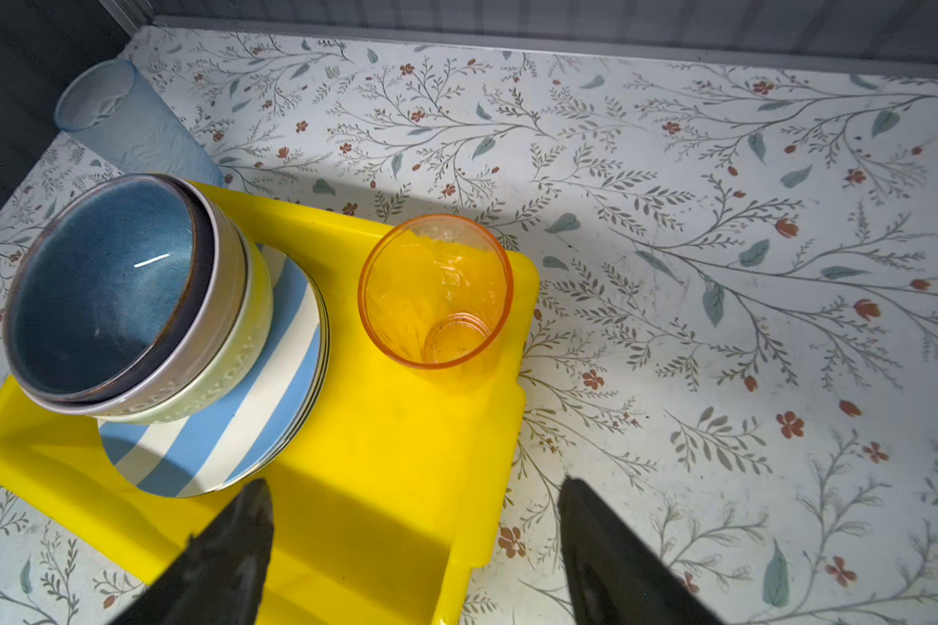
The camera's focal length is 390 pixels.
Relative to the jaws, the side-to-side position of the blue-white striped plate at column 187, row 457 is 6.9 in to the left.
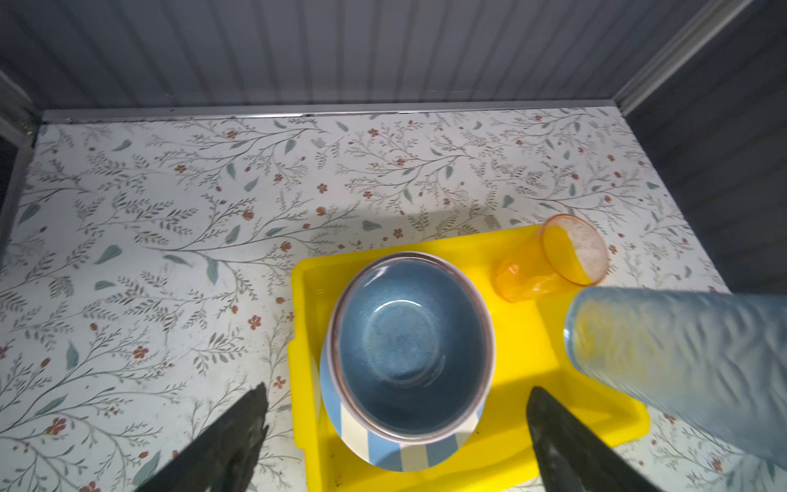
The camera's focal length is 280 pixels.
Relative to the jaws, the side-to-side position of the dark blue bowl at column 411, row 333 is 0.8 in to the right.
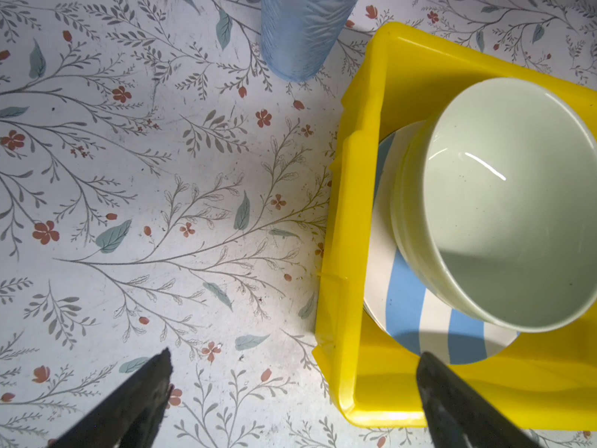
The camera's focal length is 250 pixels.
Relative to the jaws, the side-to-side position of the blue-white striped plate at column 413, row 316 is 4.1 in to the right.
